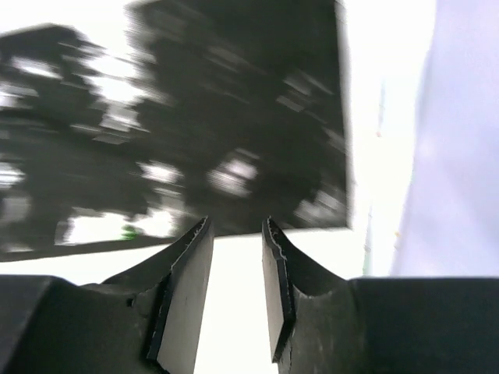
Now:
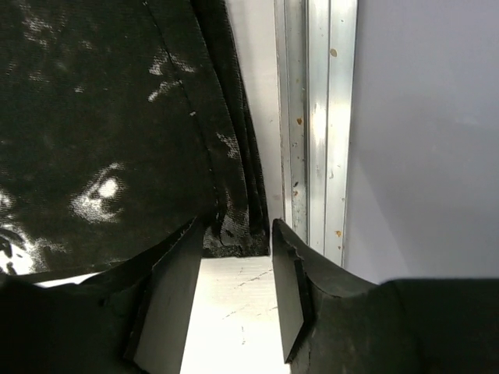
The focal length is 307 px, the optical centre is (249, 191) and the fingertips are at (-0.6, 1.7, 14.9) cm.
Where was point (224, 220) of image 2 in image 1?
[318, 194]
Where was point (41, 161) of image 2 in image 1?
[191, 144]
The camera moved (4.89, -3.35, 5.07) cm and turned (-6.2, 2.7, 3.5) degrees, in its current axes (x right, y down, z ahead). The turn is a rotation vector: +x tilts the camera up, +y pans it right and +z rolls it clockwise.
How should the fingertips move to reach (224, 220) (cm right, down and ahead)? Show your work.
In image 1: (318, 194)
Lens distortion: small
With the camera's turn undone = (318, 194) rotated by (6.2, -2.7, -3.5) degrees = (302, 157)
Parallax in x = 302 - 224 = 78 px
Pixels from centre = 302 - 249 = 53 px
Depth = (focal length · move right - pixels from centre · move ahead) / parallax = (307 · 4.89 - 53 · 5.07) / 78 = (1501.23 - 268.71) / 78 = 1232.52 / 78 = 15.8 cm
Right of the camera = (x - centre x) · depth / focal length = (224 - 249) · 15.8 / 307 = -1.3 cm
Down from the camera = (y - centre y) · depth / focal length = (220 - 191) · 15.8 / 307 = 1.5 cm
Offset = (right, down, depth) - fingertips = (-1.3, 1.5, 15.8) - (-0.6, 1.7, 14.9) = (-0.7, -0.2, 0.9) cm
Is that point where the fingertips would close? maybe
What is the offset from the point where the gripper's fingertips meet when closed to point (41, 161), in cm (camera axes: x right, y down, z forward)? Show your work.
In image 1: (191, 144)
Lens distortion: small
With the camera's turn undone = (191, 144) rotated by (6.2, -2.7, -3.5) degrees = (170, 113)
Parallax in x = 170 - 41 = 129 px
Pixels from centre = 170 - 249 = -79 px
Depth = (focal length · move right - pixels from centre · move ahead) / parallax = (307 · 4.89 - (-79) · 5.07) / 129 = (1501.23 - (-400.53)) / 129 = 1901.76 / 129 = 14.7 cm
Right of the camera ≈ -10.1 cm
Down from the camera ≈ -1.5 cm
Offset = (right, down, depth) - fingertips = (-10.1, -1.5, 14.7) - (-0.6, 1.7, 14.9) = (-9.5, -3.2, -0.2) cm
Is that point where the fingertips would close? no
